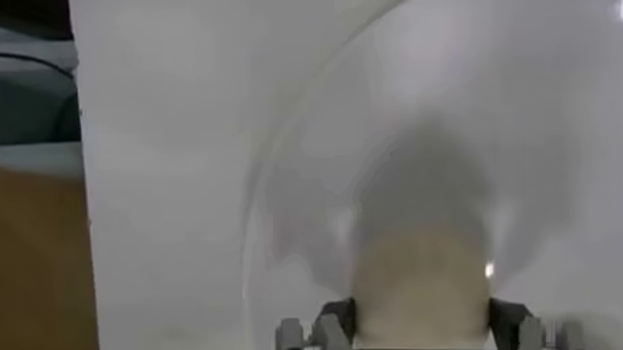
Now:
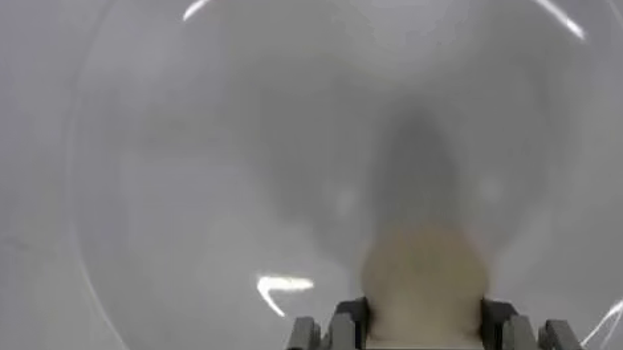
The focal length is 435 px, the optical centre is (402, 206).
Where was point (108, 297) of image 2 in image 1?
out of view
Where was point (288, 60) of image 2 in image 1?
[452, 154]
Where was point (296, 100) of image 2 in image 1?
[458, 194]
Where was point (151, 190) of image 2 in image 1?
[314, 286]
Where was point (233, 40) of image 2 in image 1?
[401, 136]
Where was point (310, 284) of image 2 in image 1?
out of view
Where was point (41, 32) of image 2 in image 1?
[210, 125]
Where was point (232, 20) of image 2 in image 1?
[401, 117]
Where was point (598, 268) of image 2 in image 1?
out of view
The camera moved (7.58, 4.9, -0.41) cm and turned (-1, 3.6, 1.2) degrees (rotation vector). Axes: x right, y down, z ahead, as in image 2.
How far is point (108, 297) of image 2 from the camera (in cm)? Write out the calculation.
Same point in image 1: out of view, so can't triangulate
Depth: about 23.0 cm
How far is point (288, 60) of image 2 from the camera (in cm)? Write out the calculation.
Same point in image 1: (452, 154)
Lens distortion: small
Without the rotation = (452, 154) rotated by (1, -3.6, -1.2) degrees = (423, 146)
Disparity in x = 423 - 288 = 135 px
Pixels from centre = 423 - 402 = 21 px
Depth = (focal length * move right - pixels from centre * move ahead) / disparity = (435 * 7.58 - 21 * (-0.41)) / 135 = (3297.3 - (-8.61)) / 135 = 3305.91 / 135 = 24.5 cm
